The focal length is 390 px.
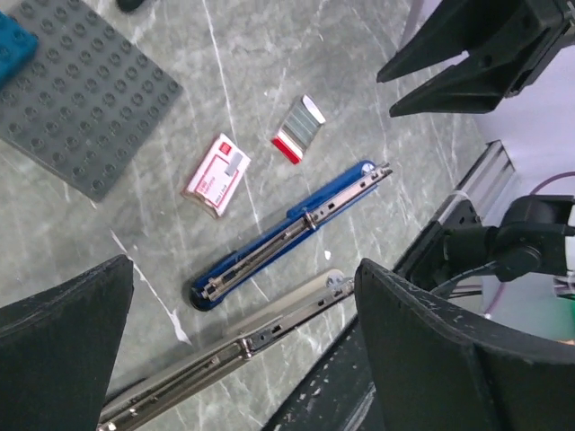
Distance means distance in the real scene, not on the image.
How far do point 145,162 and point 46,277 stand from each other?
4.59 inches

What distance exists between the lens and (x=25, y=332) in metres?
0.077

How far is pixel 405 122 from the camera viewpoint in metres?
0.551

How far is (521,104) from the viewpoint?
65.7 cm

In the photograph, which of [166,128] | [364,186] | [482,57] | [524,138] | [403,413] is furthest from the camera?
[524,138]

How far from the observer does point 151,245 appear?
0.305m

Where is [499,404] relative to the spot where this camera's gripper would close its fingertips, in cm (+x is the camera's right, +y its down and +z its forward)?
(5.0, 1.1, -8.6)

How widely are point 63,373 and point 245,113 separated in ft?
1.068

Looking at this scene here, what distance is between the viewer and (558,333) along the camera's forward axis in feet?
2.370

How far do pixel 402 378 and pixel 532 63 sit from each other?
0.261m

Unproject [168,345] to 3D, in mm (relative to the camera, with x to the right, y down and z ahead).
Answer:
(-95, 103, 300)

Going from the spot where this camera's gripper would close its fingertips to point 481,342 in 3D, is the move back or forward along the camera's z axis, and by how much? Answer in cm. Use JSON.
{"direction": "back", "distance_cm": 7.5}

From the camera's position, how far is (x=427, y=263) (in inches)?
19.91

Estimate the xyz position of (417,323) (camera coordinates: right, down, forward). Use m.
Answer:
(0.030, 0.025, 0.092)

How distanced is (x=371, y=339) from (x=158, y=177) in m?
0.245

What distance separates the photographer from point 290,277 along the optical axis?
385mm

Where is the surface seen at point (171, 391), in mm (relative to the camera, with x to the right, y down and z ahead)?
(-84, 127, 272)

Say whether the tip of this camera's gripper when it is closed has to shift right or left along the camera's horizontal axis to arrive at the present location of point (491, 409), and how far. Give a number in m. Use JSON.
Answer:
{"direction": "right", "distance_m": 0.050}

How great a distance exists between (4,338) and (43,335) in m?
0.014

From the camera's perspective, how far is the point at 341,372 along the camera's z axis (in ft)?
1.318

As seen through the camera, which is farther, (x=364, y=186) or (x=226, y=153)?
(x=364, y=186)

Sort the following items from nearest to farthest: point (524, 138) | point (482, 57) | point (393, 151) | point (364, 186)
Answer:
1. point (482, 57)
2. point (364, 186)
3. point (393, 151)
4. point (524, 138)

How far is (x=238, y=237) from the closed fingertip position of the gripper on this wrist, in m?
0.210

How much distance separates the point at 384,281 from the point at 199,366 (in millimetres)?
219

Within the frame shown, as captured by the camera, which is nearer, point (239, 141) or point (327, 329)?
point (239, 141)

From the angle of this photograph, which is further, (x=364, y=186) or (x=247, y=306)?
(x=364, y=186)

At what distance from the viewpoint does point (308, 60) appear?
0.455 m
